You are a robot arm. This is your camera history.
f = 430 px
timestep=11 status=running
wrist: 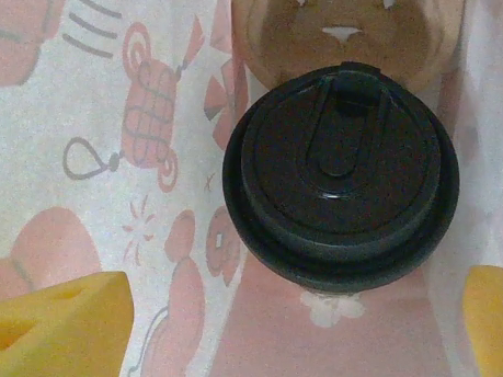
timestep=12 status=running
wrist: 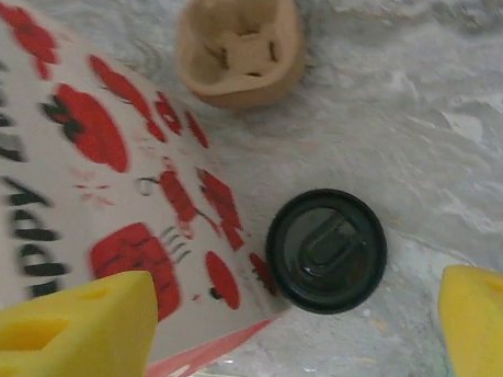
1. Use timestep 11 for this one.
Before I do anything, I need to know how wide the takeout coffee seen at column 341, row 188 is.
Something like 3.4 inches.
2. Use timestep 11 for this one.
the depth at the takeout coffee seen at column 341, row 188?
The depth is 5.9 inches.
